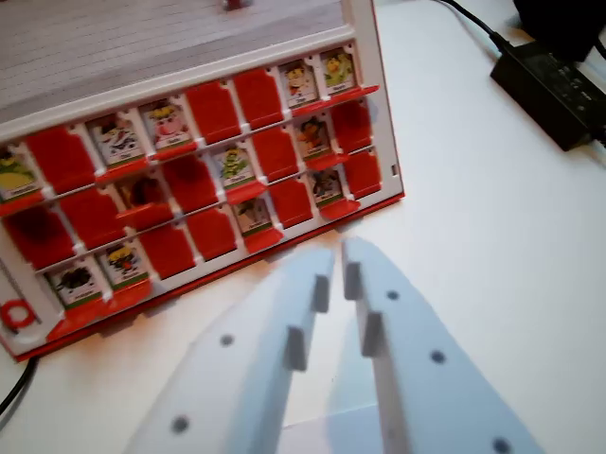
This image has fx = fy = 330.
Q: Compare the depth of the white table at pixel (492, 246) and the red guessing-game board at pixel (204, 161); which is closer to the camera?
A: The red guessing-game board
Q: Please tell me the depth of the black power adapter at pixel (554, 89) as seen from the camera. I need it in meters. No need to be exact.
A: About 0.31 m
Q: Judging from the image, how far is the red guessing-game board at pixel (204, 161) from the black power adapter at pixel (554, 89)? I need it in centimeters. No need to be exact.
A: About 33 cm
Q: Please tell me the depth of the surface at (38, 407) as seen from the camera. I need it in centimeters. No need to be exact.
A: About 21 cm
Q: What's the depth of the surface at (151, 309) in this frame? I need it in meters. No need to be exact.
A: About 0.24 m
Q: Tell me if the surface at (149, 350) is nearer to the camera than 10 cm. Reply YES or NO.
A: NO
